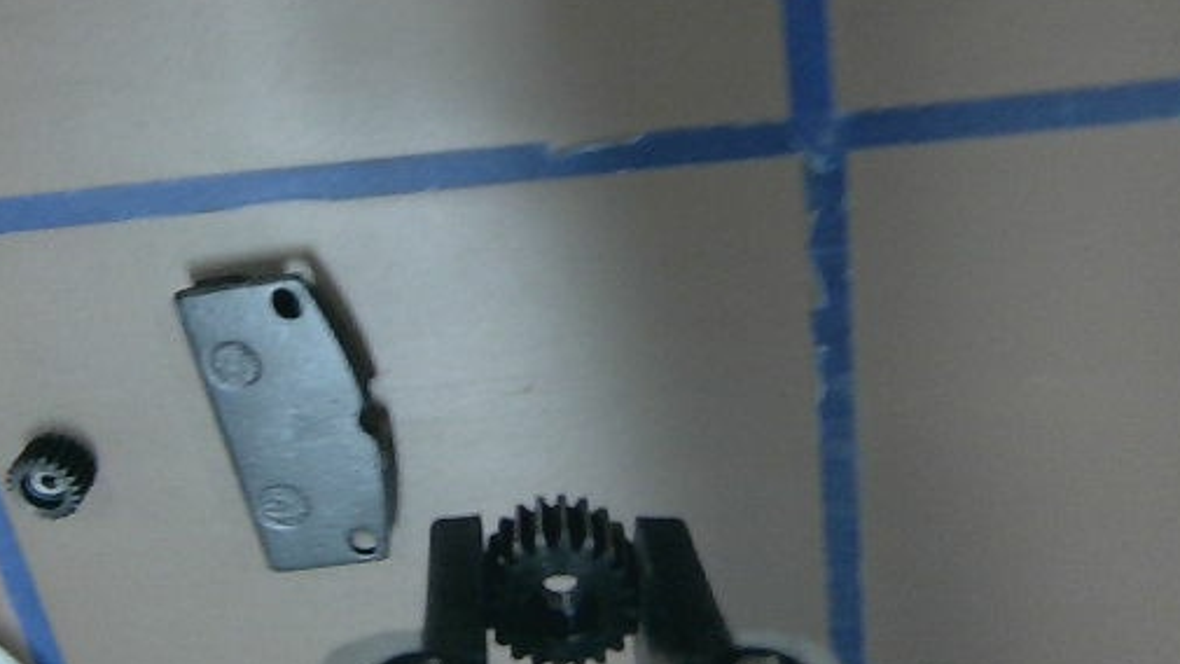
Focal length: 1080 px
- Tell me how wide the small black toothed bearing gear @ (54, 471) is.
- roughly 2.1cm
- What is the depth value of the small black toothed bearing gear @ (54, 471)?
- Around 29.8cm.
